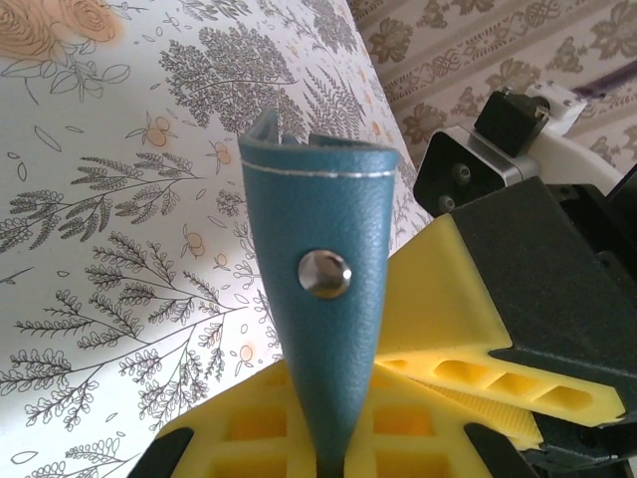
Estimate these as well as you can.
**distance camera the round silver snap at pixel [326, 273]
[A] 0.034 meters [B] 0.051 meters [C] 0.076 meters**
[B]

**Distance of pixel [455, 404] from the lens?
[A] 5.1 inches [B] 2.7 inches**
[B]

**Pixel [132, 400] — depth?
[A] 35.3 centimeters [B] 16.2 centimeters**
[B]

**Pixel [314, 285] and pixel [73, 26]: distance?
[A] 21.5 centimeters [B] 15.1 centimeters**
[A]

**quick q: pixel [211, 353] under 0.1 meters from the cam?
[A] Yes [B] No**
[B]

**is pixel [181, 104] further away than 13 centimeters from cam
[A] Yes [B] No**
[A]

